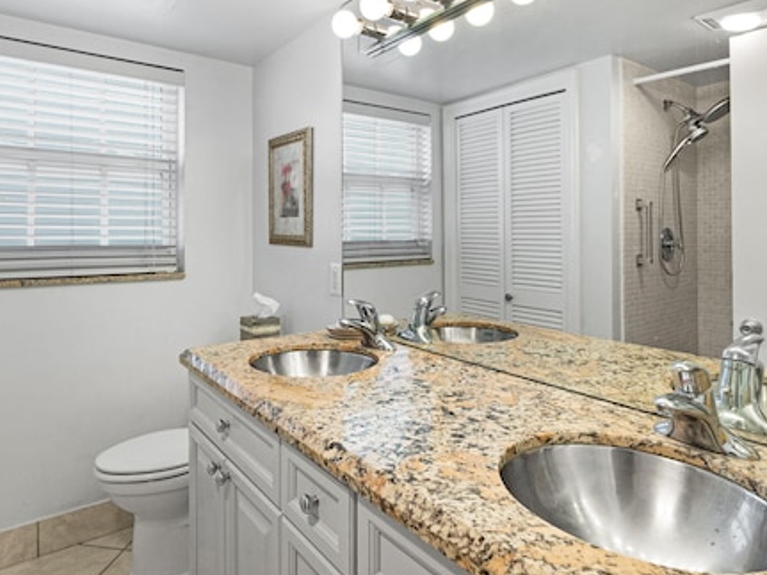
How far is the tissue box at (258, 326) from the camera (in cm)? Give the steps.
Opposite edges: (239, 328), (281, 324)
Physical size ≈ 20.3 cm
Size in the image = √((281 - 239)² + (328 - 324)²) = 42 px
Focal length ≈ 530 px
Depth = focal length × physical size / size in the image = 530 × 20.3 / 42 = 256.2 cm
